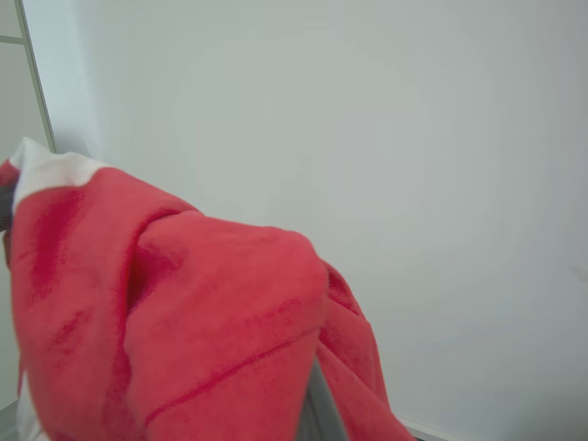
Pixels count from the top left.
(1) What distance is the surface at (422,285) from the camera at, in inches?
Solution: Roughly 20.7 inches.
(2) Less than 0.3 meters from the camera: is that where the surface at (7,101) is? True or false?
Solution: false
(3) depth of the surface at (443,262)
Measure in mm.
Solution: It's roughly 499 millimeters from the lens.
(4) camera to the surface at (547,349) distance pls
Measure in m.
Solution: 0.461 meters, roughly.
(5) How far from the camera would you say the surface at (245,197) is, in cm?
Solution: Its depth is about 65.3 centimeters.
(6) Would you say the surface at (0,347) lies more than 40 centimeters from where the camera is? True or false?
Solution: true
